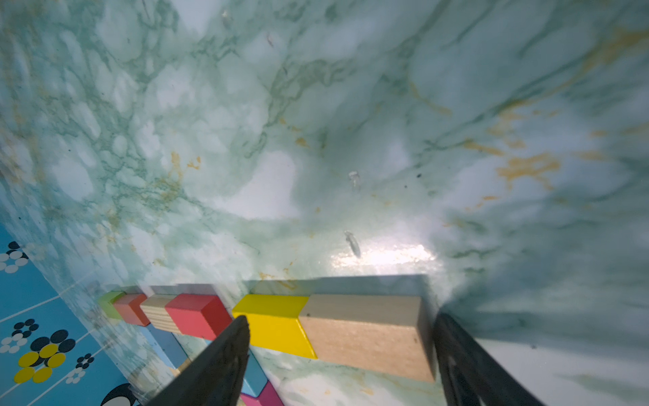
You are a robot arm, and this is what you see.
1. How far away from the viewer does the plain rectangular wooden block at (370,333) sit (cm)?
About 9.4 centimetres.
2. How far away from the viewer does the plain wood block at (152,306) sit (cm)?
About 20.5 centimetres.
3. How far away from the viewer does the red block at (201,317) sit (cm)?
About 16.4 centimetres.
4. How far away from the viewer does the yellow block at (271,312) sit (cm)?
About 12.4 centimetres.
